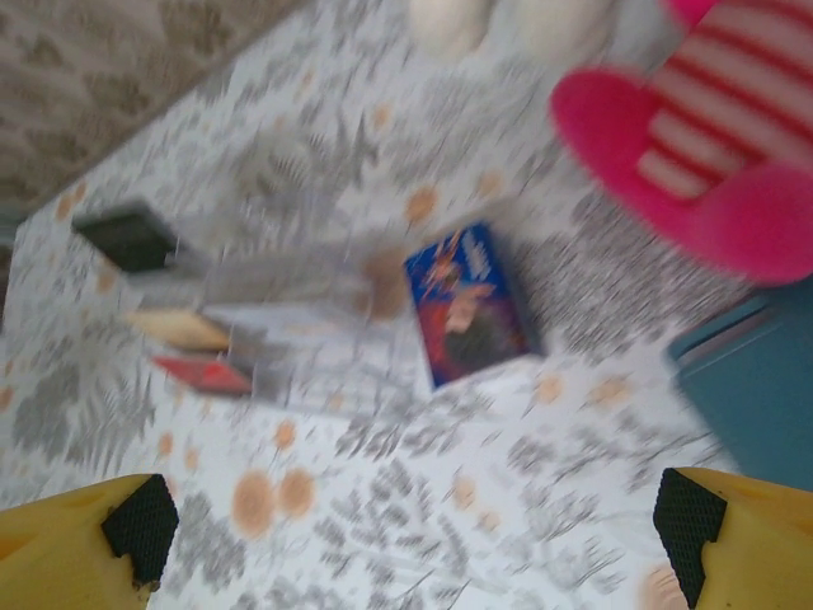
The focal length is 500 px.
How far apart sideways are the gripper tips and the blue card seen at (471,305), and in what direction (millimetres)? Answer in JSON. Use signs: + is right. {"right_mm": 30}
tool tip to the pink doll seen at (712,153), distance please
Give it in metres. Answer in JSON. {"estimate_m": 0.156}
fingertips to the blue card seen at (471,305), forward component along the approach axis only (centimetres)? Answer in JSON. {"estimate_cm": 14.7}
